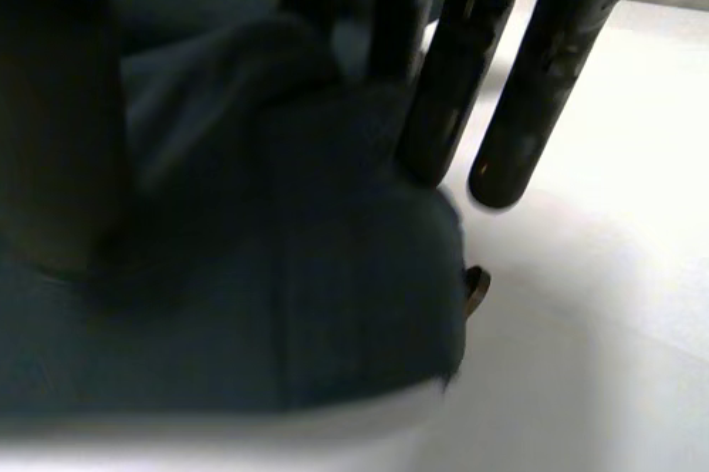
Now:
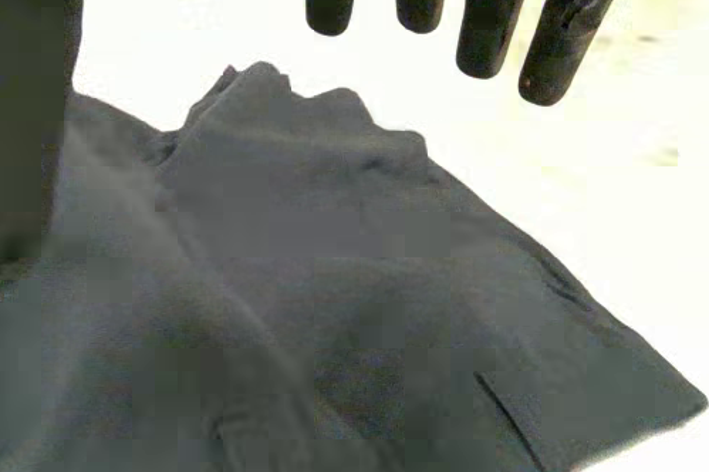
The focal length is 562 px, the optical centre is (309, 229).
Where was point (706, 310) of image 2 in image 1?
out of view
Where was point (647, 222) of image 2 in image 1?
out of view
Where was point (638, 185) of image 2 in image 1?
out of view
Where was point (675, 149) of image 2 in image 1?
out of view
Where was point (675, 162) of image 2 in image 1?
out of view
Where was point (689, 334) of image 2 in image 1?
out of view
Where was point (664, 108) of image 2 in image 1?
out of view
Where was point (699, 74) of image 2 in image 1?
out of view
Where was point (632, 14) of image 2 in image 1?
out of view
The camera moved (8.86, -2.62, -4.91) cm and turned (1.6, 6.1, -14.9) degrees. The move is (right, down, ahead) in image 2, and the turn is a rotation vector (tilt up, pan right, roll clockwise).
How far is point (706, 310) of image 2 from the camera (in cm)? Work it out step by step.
In image 1: out of view, so can't triangulate
Depth by eye ≈ 43.3 cm
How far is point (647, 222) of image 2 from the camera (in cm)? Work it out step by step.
In image 1: out of view, so can't triangulate
Depth by eye ≈ 57.7 cm
